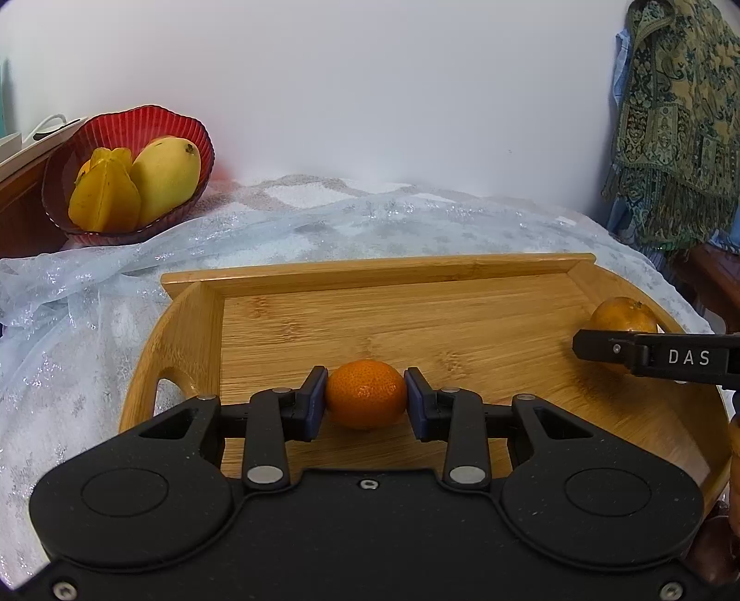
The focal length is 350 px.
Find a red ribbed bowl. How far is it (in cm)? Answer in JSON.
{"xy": [134, 128], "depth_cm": 33.8}
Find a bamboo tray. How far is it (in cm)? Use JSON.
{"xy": [491, 324], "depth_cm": 22.8}
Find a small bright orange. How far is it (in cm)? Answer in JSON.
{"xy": [366, 393], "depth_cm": 12.8}
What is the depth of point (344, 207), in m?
0.374
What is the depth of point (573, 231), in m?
0.430
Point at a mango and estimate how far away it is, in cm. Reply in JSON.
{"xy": [165, 172], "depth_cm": 27.7}
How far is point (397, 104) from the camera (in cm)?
46.2
